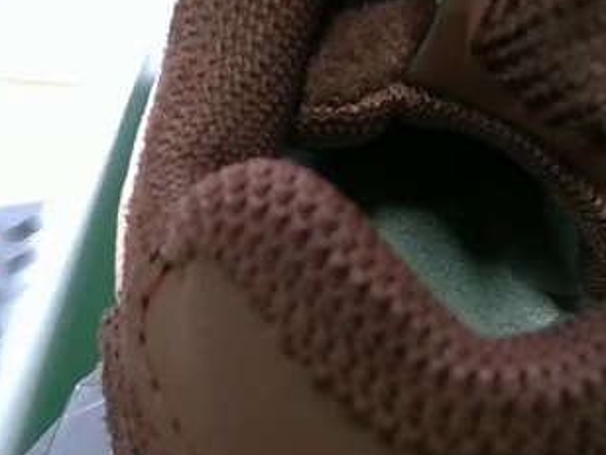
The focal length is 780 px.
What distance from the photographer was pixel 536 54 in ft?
0.198

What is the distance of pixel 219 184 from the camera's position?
5.5cm

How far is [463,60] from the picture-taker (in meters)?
0.063

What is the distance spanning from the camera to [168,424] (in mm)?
56

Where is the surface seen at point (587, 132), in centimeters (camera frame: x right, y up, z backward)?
(2.3, 0.8, -6.3)

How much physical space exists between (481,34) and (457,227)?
0.021 meters

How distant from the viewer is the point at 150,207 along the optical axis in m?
0.063

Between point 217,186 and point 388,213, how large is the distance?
0.025m

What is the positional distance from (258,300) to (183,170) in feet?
0.051

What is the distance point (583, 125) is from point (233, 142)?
0.028 m

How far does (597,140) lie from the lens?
6.3 cm

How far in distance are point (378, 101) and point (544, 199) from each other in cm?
1.9

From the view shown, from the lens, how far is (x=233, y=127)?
2.51 inches

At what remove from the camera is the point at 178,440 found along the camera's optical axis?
0.183 ft

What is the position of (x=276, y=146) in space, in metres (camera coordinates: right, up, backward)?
(-0.002, 0.007, -0.066)

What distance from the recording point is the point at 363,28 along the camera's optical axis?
0.068 metres

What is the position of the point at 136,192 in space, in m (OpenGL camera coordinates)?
(-0.014, 0.003, -0.066)
